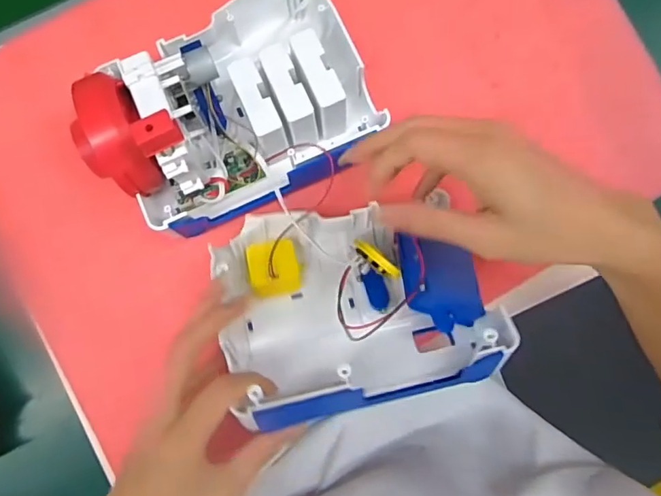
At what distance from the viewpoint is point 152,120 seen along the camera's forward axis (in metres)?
0.292

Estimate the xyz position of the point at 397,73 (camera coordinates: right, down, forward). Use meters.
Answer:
(0.052, -0.137, 0.406)

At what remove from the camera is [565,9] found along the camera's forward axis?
0.419 meters

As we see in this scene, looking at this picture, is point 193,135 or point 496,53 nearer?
point 193,135

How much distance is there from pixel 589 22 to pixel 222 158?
0.312 m

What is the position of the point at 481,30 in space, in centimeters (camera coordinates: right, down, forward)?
(11.9, -17.3, 41.4)

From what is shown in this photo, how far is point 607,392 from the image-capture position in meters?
0.352

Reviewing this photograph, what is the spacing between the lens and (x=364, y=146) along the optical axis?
32.2 centimetres

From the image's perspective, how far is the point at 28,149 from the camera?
38.6 centimetres

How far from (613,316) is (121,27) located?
1.387 ft

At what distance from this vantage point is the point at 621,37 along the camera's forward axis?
1.389 feet

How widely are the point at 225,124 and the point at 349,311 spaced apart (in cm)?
16.8

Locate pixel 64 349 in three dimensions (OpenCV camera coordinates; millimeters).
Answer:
(-211, 80, 394)

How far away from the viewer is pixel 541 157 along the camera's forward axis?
0.292m

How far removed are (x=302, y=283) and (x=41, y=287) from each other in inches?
8.09

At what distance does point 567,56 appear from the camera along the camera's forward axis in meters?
0.422

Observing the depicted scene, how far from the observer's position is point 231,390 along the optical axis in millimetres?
302

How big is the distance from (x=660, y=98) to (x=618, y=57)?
47mm

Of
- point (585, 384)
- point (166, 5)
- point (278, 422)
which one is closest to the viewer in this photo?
point (278, 422)

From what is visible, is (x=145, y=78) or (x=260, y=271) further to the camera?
(x=260, y=271)

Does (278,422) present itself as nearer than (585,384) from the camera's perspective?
Yes

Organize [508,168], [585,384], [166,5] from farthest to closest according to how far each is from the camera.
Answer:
1. [166,5]
2. [585,384]
3. [508,168]

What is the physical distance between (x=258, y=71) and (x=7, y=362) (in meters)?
0.331
